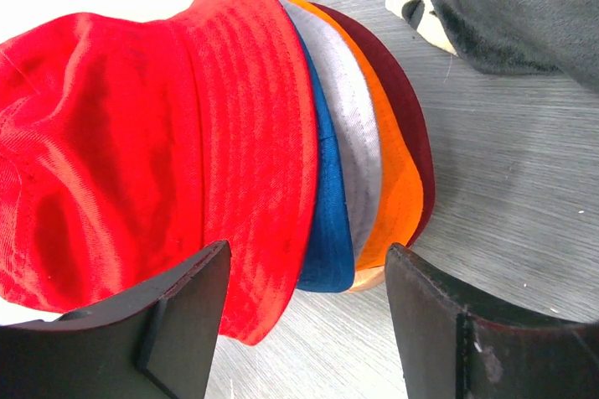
To drag the blue hat at (330, 267) away from the red hat at (140, 121), should I pull it leftward in the picture?
No.
If a line-scan sensor read this frame column by column starting from the right edge, which would it capture first, the red hat at (140, 121) or the blue hat at (330, 267)?
The blue hat.
Suppose the photo is turned upside down. Does the blue hat at (330, 267) end up nearer the top than the red hat at (140, 121)?
Yes.
